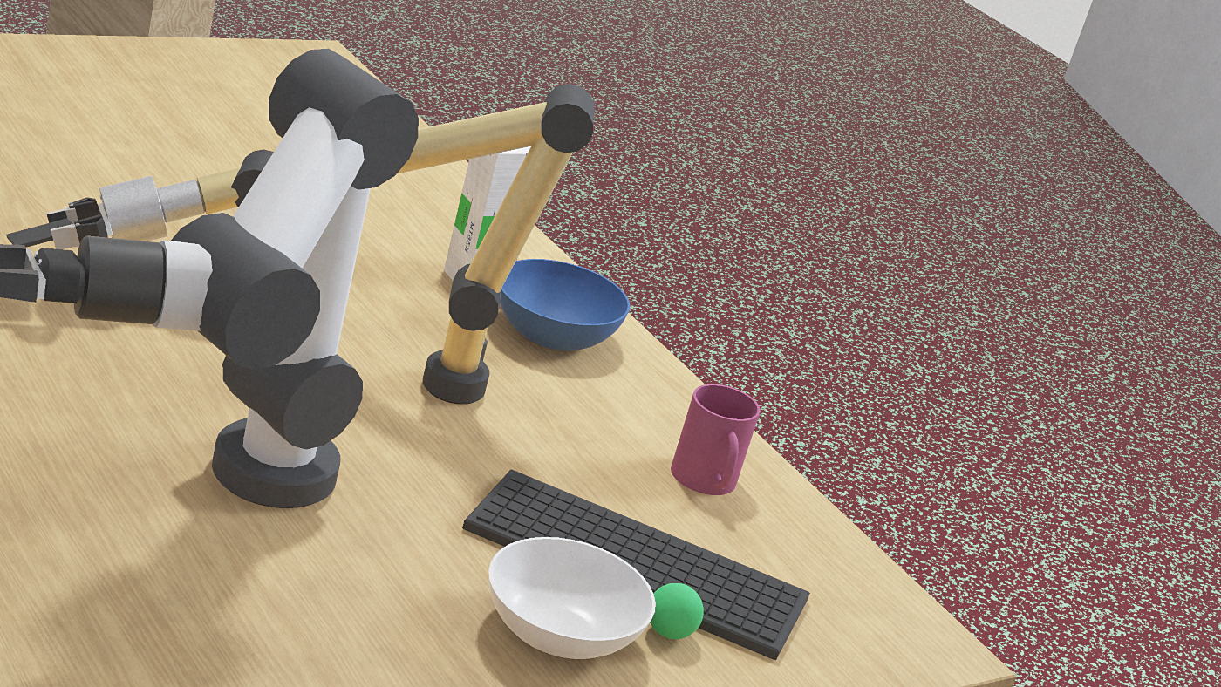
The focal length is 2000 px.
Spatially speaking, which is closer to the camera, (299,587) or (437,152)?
(299,587)

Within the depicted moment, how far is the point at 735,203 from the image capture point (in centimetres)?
553.0

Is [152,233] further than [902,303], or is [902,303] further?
[902,303]

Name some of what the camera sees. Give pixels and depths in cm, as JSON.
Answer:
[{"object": "tile", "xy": [36, 234], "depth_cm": 228.2}, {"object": "mug", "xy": [714, 439], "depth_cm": 227.3}]

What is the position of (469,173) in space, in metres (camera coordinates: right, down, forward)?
(-0.181, -0.220, 2.575)

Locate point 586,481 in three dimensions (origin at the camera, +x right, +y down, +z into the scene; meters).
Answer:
(-0.027, 0.157, 2.265)

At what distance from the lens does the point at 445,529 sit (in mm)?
2110

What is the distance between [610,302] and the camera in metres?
2.58

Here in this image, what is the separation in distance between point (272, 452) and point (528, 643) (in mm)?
345

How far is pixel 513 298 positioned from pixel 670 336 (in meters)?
2.15

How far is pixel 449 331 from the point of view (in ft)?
7.64

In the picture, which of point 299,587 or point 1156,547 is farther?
point 1156,547

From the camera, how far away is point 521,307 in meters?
2.47

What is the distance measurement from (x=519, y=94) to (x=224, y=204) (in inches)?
141.06

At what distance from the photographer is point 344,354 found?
2385mm

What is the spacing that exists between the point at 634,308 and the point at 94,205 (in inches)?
100.26

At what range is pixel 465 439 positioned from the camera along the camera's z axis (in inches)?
89.79

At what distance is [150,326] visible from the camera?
2331mm
